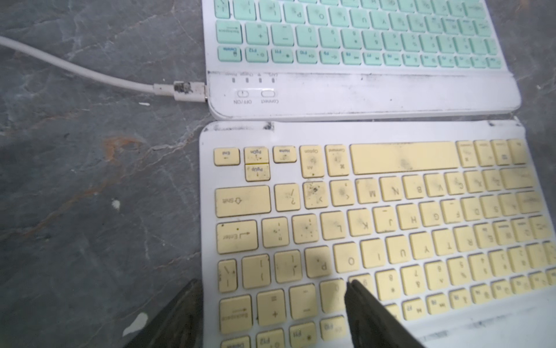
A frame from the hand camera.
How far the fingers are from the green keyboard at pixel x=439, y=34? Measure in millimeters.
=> Right now, the green keyboard at pixel x=439, y=34 is 217 millimeters from the gripper tips.
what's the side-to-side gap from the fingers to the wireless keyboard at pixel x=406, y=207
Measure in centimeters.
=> The horizontal offset in the image from the tool tip to the wireless keyboard at pixel x=406, y=207 is 8.2 centimeters right.
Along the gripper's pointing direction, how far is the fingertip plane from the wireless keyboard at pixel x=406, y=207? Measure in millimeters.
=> The remaining forward travel before the fingers are even with the wireless keyboard at pixel x=406, y=207 is 39 millimeters.
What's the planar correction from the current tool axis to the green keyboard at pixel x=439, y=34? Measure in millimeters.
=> Aligning the claw with the green keyboard at pixel x=439, y=34 in the gripper's frame takes 133 millimeters right and 113 millimeters up.
